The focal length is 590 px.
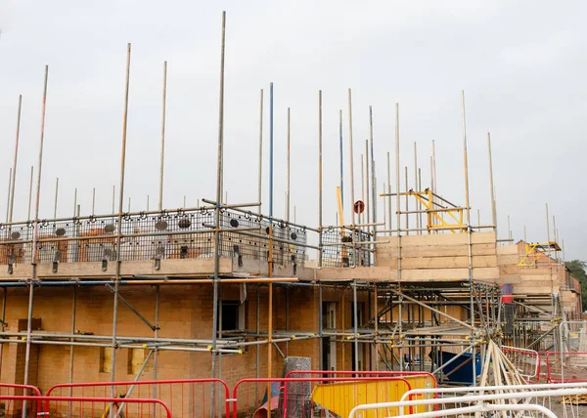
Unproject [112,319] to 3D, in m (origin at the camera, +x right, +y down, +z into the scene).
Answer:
(-4.40, 2.70, 14.36)

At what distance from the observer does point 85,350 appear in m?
14.7

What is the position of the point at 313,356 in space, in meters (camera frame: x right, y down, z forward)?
(0.55, 4.10, 16.30)

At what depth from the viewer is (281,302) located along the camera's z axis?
16812mm

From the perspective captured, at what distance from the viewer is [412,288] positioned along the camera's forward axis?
17078mm

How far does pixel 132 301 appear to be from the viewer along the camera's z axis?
46.5 ft

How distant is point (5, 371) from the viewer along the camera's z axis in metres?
14.8

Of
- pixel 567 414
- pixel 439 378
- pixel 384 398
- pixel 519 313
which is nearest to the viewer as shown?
pixel 384 398

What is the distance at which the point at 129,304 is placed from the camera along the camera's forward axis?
13.6 m

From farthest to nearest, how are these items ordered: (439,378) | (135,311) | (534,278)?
(534,278) > (439,378) > (135,311)

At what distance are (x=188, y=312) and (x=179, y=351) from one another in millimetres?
879

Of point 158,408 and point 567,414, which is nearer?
point 158,408

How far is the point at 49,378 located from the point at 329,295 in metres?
7.98

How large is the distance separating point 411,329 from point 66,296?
10.0 m

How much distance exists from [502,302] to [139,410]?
1557 cm

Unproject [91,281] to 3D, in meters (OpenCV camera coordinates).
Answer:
(-4.62, 1.67, 13.49)

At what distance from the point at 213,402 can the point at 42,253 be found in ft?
22.2

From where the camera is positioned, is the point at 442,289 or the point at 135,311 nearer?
the point at 135,311

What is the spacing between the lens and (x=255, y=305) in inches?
622

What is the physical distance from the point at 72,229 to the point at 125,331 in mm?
3055

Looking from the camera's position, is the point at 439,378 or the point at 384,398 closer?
the point at 384,398

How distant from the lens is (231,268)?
38.8ft

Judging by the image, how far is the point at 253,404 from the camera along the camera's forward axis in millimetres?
15031
